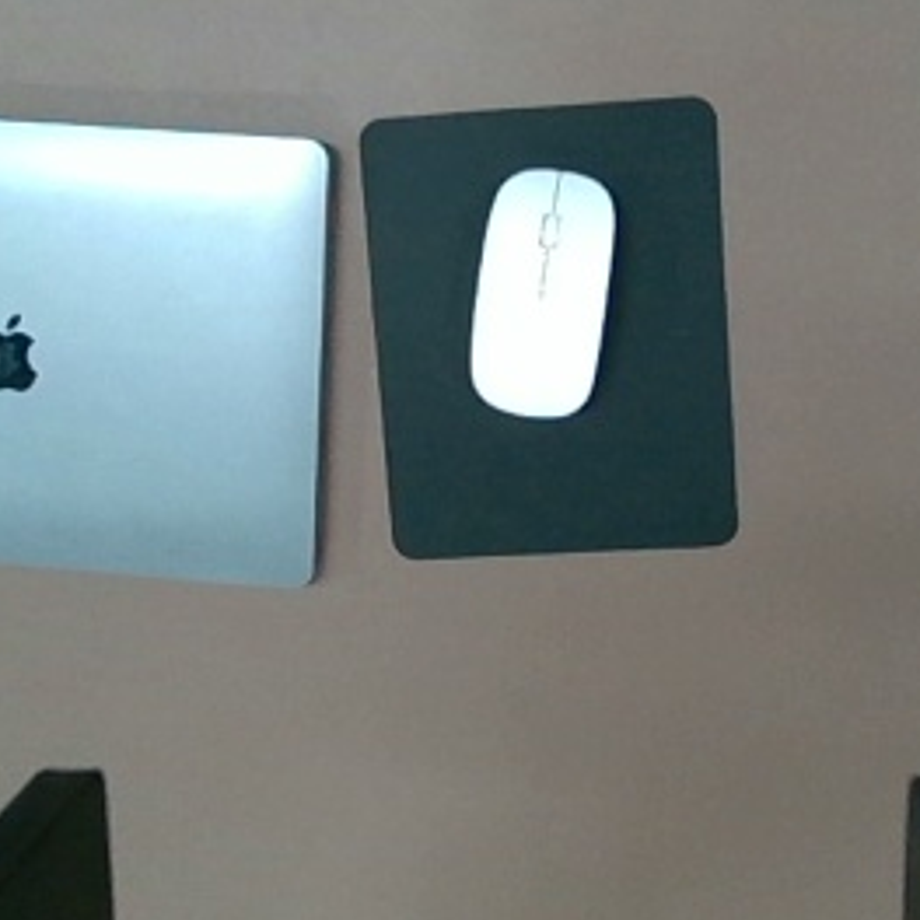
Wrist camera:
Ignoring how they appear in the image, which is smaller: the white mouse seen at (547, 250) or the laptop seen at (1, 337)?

white mouse

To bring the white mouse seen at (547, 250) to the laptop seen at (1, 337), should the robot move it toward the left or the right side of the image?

left

